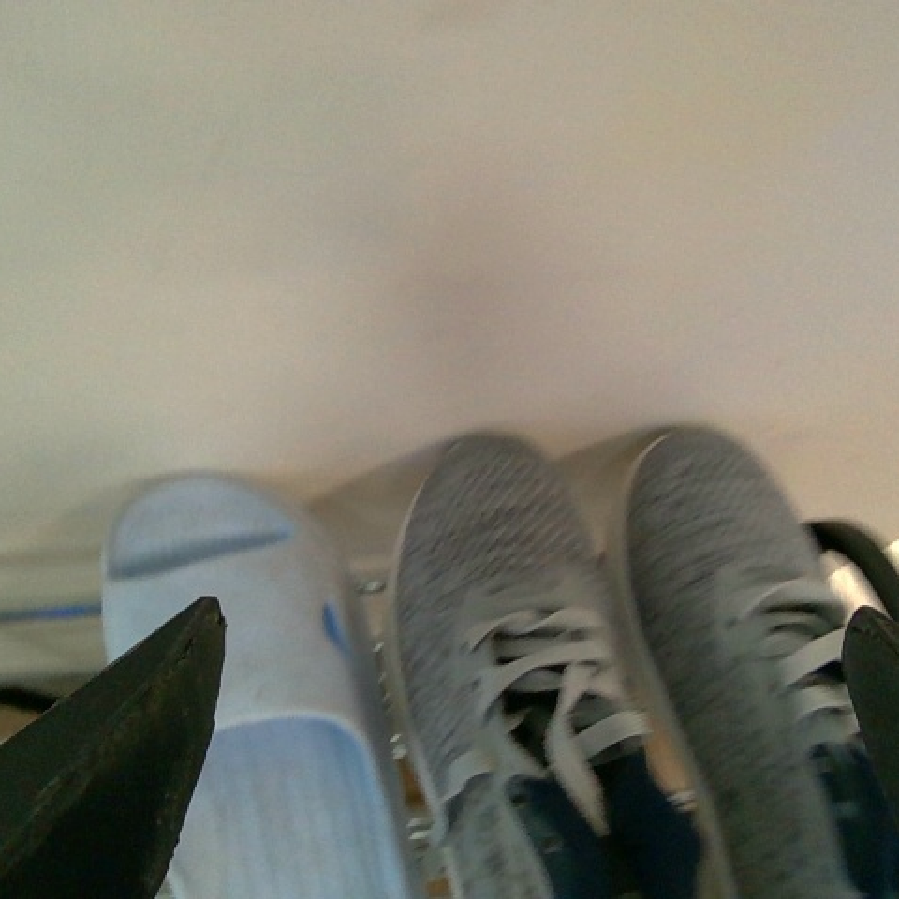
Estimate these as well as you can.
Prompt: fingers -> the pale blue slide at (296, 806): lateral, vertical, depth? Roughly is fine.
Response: Go 7 cm to the left, 18 cm down and 10 cm forward.

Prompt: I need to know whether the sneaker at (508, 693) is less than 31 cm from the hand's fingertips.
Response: Yep.

